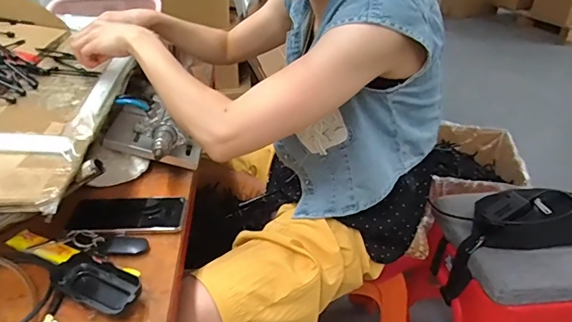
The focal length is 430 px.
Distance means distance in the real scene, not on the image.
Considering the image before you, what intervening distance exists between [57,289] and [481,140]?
131.7 centimetres

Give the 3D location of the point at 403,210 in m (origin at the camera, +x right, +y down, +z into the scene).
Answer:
(0.197, 0.084, 0.741)

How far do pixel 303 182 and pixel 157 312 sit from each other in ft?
1.285

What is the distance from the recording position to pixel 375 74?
2.064 ft

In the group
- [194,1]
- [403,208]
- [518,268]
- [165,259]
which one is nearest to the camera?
[165,259]

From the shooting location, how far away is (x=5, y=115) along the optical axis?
1.920 ft

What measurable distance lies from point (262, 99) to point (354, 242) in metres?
0.329

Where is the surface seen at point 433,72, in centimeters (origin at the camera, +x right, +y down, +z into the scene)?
(22.3, -13.4, 67.2)

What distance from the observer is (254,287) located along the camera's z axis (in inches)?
24.30

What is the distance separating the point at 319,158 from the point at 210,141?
9.29 inches

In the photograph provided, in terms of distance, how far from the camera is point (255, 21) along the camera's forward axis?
908 millimetres

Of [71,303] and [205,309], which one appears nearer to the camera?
[71,303]

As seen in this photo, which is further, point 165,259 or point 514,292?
point 514,292

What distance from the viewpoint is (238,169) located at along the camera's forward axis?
1032 mm

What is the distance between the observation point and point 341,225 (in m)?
0.738

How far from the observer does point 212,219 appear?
0.872 m

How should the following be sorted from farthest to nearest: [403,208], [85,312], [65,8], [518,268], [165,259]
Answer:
[65,8] > [518,268] > [403,208] > [165,259] > [85,312]

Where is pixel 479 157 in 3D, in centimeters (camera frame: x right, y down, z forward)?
(64.1, -1.1, 148.7)

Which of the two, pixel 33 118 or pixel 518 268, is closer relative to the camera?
pixel 33 118

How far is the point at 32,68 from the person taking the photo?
69.4 cm

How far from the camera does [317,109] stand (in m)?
0.596

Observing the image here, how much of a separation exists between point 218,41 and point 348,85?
421 mm

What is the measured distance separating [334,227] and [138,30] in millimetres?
444
